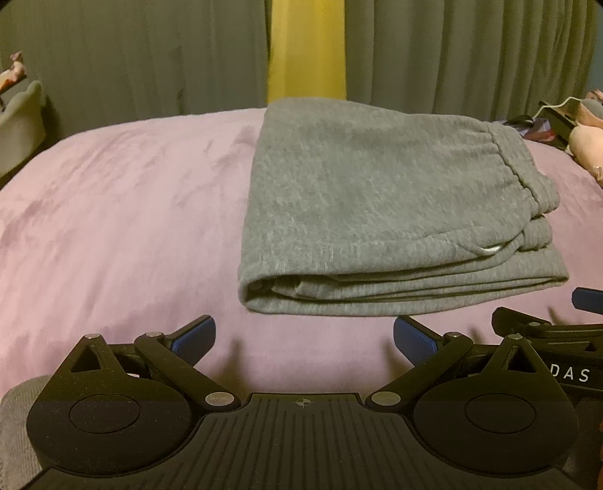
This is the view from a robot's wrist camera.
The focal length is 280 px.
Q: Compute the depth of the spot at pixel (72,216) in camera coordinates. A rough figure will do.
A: 0.27 m
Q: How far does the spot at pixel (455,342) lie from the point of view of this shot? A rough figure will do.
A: 0.09 m
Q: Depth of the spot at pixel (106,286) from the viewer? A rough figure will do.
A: 0.21 m
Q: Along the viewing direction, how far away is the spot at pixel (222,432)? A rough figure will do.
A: 0.05 m
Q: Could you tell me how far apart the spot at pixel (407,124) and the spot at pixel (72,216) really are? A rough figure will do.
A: 0.42 m
